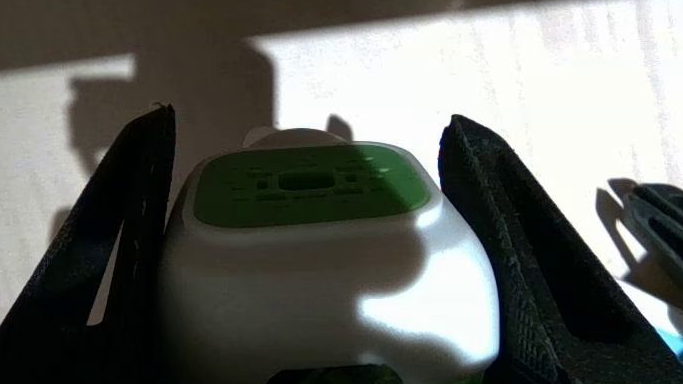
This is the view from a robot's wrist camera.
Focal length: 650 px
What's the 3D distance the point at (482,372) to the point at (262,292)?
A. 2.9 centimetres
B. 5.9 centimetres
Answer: A
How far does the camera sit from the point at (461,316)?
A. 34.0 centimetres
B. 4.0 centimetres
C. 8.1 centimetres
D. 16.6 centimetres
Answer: C
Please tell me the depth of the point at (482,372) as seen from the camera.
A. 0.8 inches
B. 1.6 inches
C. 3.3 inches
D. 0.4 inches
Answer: C
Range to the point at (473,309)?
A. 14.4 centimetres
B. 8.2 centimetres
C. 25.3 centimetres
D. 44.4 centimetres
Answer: B
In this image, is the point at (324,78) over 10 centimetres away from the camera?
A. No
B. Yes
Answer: B
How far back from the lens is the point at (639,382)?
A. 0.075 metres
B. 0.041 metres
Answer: A
